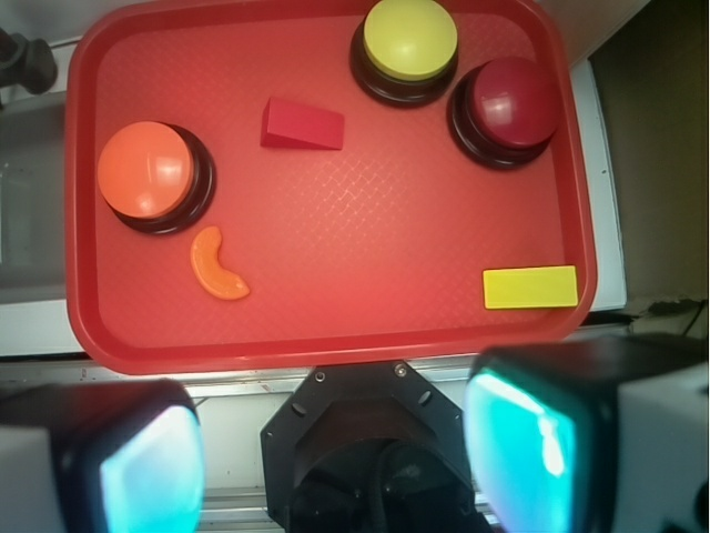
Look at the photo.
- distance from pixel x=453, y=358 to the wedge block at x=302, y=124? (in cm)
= 21.3
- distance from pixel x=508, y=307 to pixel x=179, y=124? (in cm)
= 29.7
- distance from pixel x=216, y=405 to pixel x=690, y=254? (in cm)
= 36.8
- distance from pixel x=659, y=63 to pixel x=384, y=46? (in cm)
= 20.6
